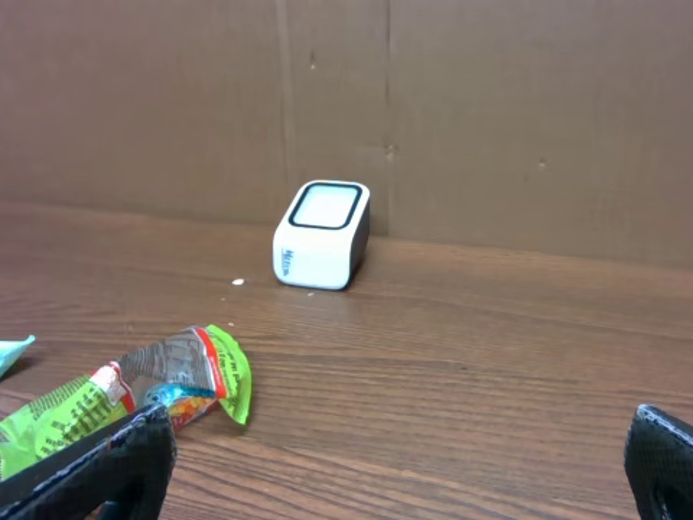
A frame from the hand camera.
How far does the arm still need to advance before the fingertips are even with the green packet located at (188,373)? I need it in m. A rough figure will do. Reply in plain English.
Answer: Estimated 0.20 m.
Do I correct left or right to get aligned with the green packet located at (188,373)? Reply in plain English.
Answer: The answer is left.
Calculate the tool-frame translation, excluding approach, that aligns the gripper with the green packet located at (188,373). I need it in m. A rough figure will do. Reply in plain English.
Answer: Go 0.15 m to the left and 0.14 m down.
